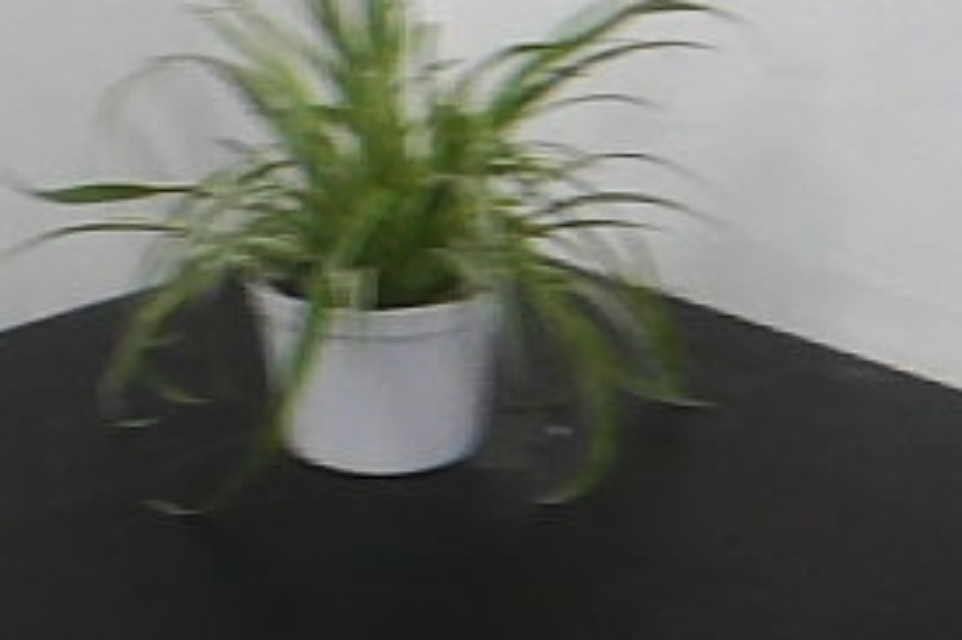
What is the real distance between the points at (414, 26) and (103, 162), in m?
0.33
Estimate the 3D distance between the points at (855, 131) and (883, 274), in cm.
11.1
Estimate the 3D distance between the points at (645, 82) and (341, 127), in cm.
37.7
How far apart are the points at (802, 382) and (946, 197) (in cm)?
17.9
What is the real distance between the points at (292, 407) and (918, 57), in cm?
52.2
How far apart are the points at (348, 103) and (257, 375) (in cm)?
19.5
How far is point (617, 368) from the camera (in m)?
1.30
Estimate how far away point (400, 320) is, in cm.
113.2
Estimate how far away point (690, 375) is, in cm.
135.1
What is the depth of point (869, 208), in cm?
131.1
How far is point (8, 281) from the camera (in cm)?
141.9
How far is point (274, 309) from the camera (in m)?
1.09
